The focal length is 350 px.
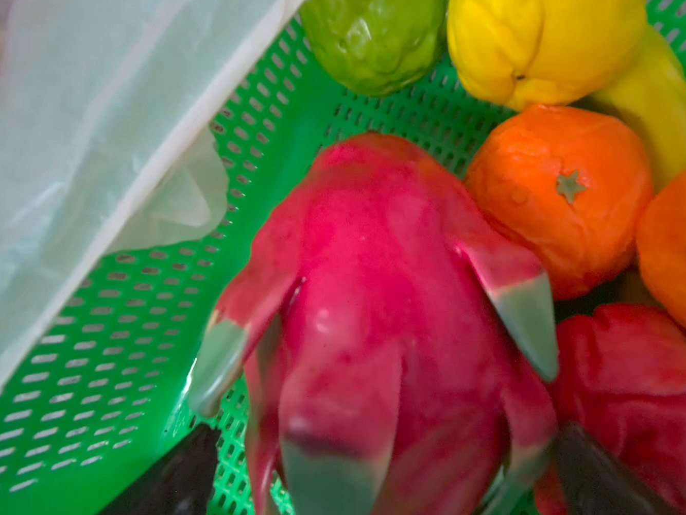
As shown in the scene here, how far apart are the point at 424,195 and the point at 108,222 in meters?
0.074

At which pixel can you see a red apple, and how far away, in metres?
[661, 408], 0.081 metres

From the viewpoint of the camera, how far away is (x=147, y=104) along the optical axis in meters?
0.082

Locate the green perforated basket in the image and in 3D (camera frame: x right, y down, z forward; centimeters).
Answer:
[115,366], at (-10.3, 4.6, 17.6)

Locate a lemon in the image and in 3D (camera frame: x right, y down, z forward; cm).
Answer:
[542,13], at (5.9, -6.8, 9.3)

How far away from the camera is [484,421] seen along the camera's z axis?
82 millimetres

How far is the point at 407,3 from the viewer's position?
4.72 inches

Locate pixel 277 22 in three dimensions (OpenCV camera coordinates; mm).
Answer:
(-14, -49, 77)

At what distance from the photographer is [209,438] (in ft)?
0.319

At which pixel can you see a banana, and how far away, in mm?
(661, 98), 112 mm

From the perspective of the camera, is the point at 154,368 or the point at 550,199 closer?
the point at 550,199

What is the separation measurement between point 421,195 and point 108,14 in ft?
0.274

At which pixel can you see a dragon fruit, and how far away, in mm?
(382,286), 78 mm

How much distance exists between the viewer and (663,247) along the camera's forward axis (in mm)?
89

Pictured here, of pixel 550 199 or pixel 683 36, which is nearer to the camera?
pixel 550 199

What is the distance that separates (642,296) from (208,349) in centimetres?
13.5

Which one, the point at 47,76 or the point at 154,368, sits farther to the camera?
the point at 154,368

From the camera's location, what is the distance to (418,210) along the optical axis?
0.085 metres

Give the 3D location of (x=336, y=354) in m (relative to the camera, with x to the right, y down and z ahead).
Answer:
(-0.001, 0.019, 0.075)

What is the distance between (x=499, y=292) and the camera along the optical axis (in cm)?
7.9

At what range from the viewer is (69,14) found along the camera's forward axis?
90 mm

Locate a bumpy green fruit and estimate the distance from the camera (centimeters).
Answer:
(377,7), 12.1 centimeters

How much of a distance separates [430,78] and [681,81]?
10.4 cm
